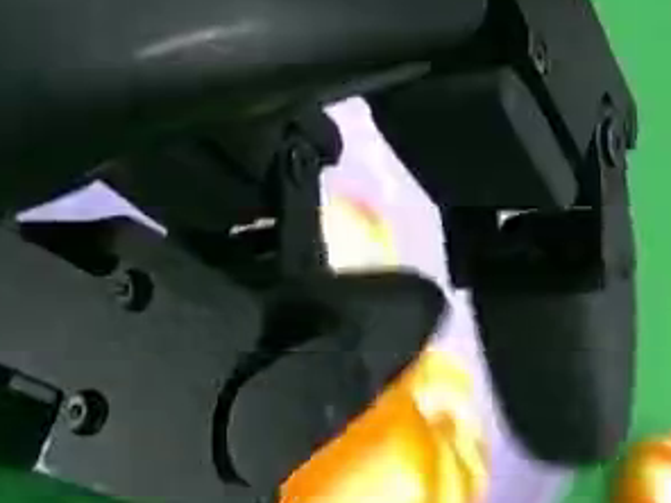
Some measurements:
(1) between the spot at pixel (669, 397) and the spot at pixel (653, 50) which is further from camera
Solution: The spot at pixel (653, 50)
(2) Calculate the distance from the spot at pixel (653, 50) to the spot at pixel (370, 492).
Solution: Roughly 34.3 cm
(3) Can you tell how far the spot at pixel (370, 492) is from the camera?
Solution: Roughly 22.3 cm
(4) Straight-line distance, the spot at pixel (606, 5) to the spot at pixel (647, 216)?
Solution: Roughly 11.6 cm
